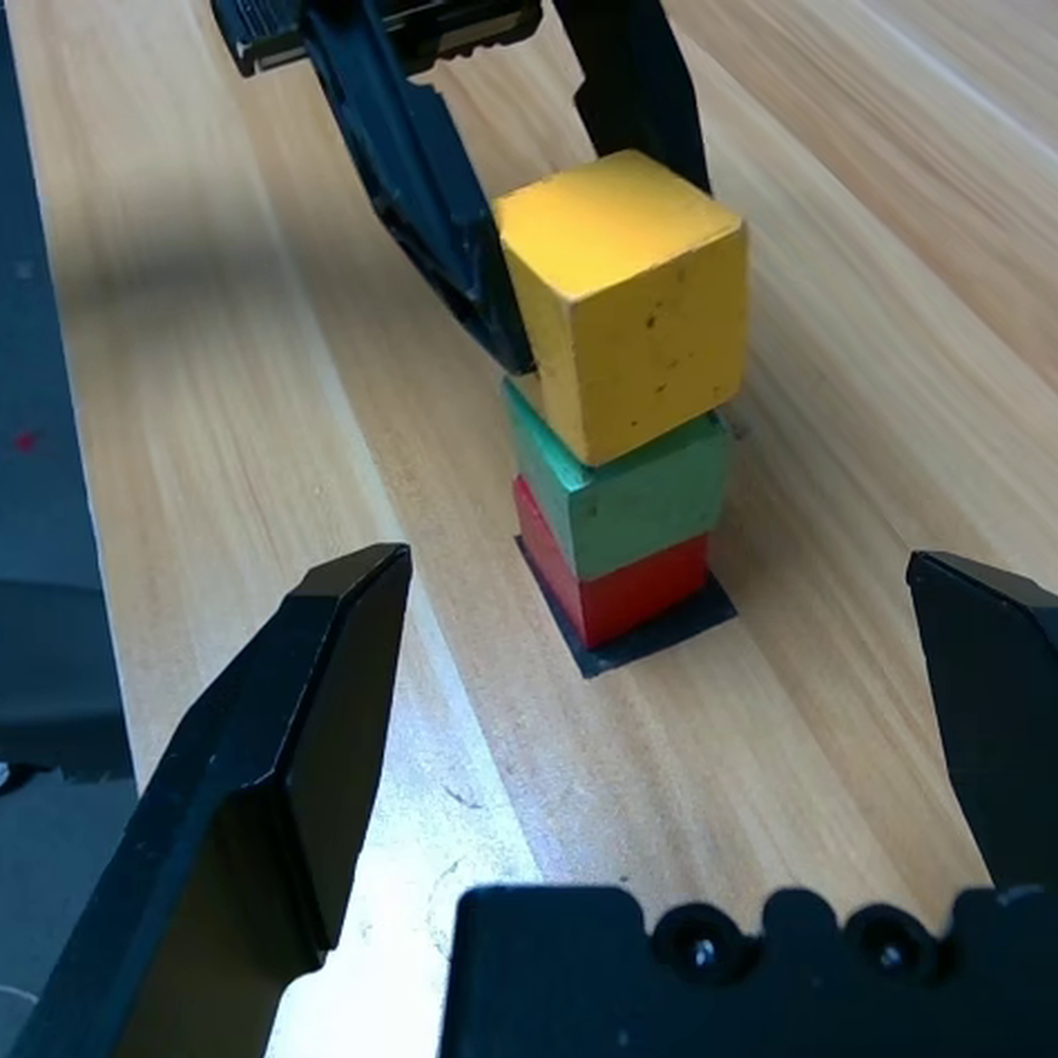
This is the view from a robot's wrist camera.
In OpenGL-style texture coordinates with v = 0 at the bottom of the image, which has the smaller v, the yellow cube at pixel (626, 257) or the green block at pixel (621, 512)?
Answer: the green block
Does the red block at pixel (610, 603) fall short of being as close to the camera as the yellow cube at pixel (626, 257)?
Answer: yes
